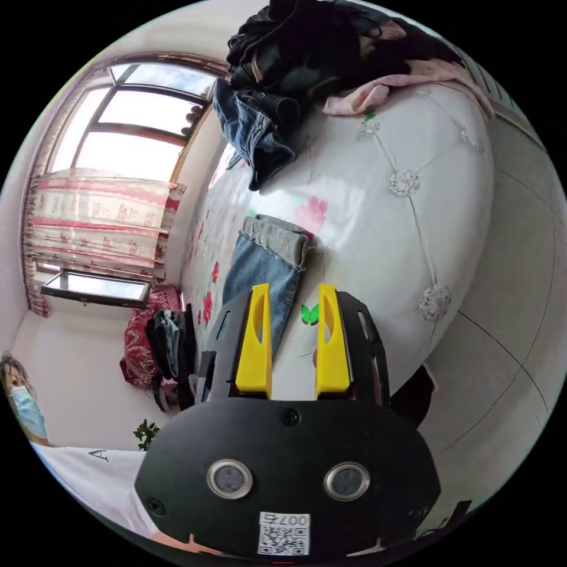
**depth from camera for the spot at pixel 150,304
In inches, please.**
61.1

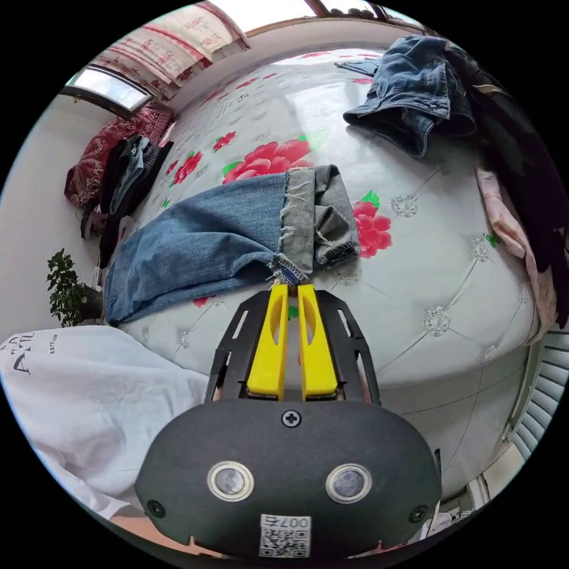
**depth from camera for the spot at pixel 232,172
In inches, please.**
12.5

